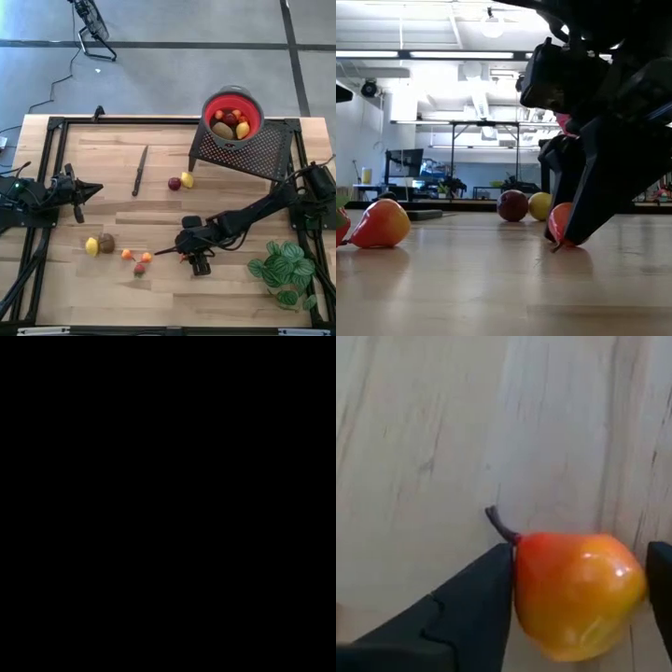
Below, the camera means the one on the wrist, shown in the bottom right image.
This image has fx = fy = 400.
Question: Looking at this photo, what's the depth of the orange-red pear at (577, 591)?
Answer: 8.9 centimeters

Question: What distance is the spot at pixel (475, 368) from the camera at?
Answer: 12.8 centimeters

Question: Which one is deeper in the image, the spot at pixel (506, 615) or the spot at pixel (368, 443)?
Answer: the spot at pixel (368, 443)

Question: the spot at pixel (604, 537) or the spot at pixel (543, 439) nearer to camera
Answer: the spot at pixel (604, 537)

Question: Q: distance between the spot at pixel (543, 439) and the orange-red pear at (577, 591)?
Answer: 5.0 centimeters

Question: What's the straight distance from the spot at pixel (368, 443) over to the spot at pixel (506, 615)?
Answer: 7.3 centimeters

